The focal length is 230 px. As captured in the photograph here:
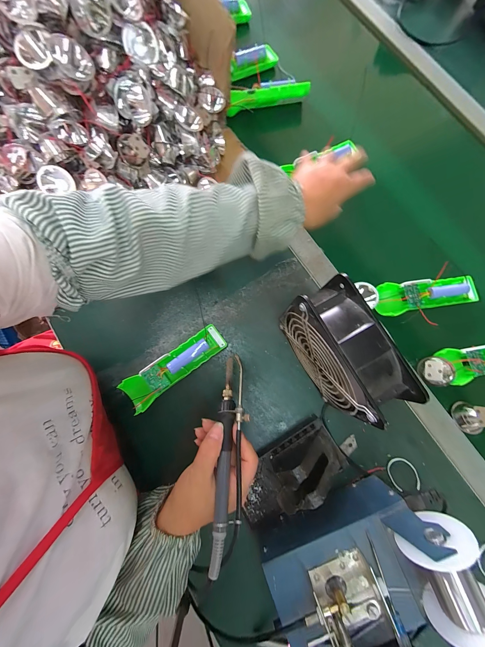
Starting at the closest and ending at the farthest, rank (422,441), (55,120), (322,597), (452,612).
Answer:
(452,612), (322,597), (55,120), (422,441)

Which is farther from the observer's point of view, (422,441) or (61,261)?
(422,441)

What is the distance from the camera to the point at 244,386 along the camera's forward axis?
361 millimetres

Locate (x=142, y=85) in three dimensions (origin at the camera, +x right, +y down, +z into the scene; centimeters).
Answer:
(-13.7, -32.5, 31.6)

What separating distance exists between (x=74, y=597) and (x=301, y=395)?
11.83 inches

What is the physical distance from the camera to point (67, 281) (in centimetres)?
19.7

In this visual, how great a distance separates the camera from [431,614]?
0.719 ft

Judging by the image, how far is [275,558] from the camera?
10.15 inches

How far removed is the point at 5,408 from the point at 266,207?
0.972 ft

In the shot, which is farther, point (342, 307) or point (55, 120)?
point (55, 120)

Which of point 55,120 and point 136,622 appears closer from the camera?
point 136,622

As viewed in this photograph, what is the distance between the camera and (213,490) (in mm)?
227

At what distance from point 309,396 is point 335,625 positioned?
23.0 centimetres

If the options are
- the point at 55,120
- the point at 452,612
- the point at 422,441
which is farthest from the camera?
the point at 422,441

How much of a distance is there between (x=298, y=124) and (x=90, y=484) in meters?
0.681

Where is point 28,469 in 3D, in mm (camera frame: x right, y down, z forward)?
(-167, 114, 182)

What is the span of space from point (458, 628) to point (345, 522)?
0.336 ft

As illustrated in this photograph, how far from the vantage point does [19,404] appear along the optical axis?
189 mm

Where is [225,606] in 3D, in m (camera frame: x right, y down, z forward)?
(-0.024, 0.417, 0.343)

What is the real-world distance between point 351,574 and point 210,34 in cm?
72.6

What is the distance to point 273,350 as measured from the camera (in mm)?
365

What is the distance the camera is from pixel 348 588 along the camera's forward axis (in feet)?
0.818

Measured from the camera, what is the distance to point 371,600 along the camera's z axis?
24.2cm
